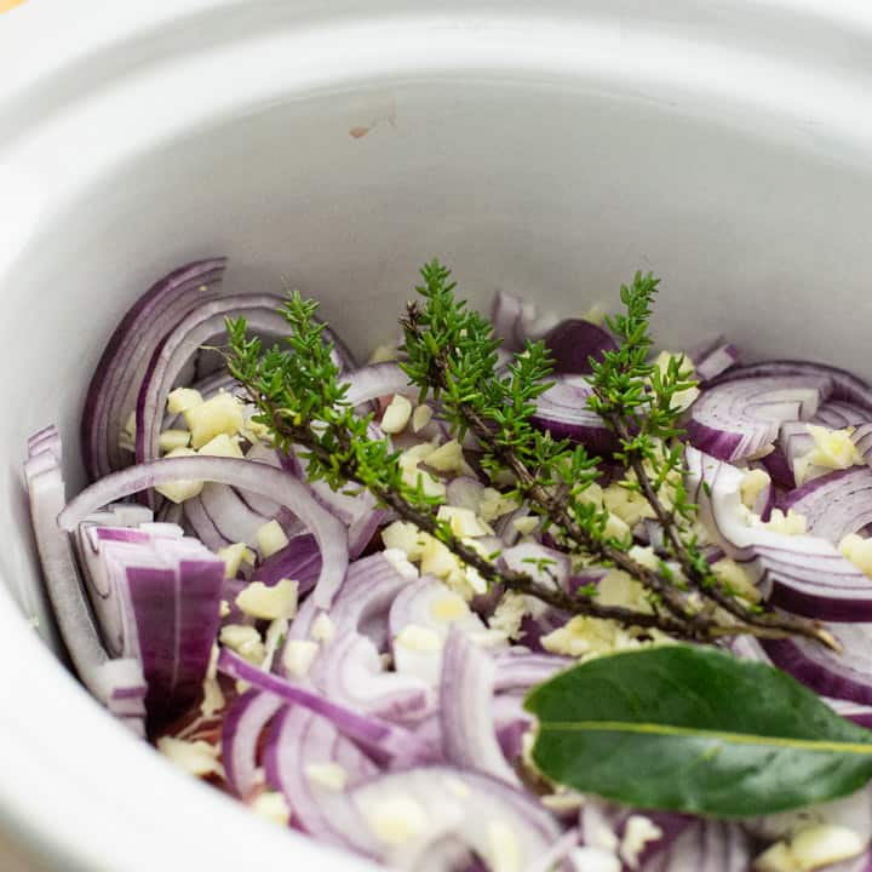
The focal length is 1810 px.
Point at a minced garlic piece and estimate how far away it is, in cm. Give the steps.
Pixel: (269, 600)
Opposite edges: (236, 601), (296, 600)
Size in the image = √((296 - 236)² + (601 - 600)²) = 60 px
Actual size ≈ 1.2 cm
Distance from the camera = focal length × actual size / size in the image = 1810 × 1.2 / 60 = 36.2 cm
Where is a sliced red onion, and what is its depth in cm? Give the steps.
Pixel: (237, 478)
Opposite edges: (90, 486), (344, 532)
Size in the image = √((344 - 90)² + (532 - 486)²) = 258 px
Actual size ≈ 5.2 cm
Distance from the camera = focal length × actual size / size in the image = 1810 × 5.2 / 258 = 36.5 cm
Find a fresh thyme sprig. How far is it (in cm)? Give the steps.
Pixel: (509, 449)
Opposite edges: (228, 323), (824, 638)
Size in the image = √((824 - 228)² + (638 - 323)²) = 674 px
Actual size ≈ 13.4 cm
Distance from the camera = focal length × actual size / size in the image = 1810 × 13.4 / 674 = 36.0 cm
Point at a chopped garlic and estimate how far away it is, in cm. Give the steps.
Pixel: (827, 452)
Opposite edges: (795, 469), (853, 440)
Size in the image = √((853 - 795)² + (469 - 440)²) = 65 px
Actual size ≈ 1.4 cm
Distance from the camera = focal length × actual size / size in the image = 1810 × 1.4 / 65 = 39.0 cm
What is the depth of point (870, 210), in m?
0.394
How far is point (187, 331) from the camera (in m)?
0.392
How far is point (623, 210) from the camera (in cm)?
41.6
